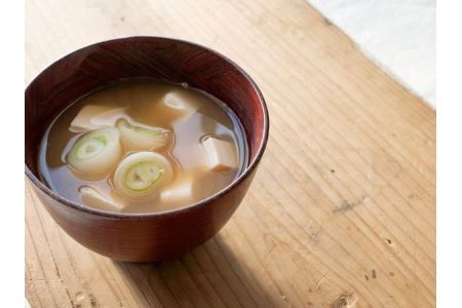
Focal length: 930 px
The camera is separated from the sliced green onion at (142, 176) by 45 centimeters.
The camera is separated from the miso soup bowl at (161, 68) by 49 centimeters.
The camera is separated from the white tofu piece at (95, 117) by 48 centimeters.
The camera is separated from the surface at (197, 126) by 49 centimeters.
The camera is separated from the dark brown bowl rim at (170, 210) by 40 centimeters.
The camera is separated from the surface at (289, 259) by 47 centimeters.
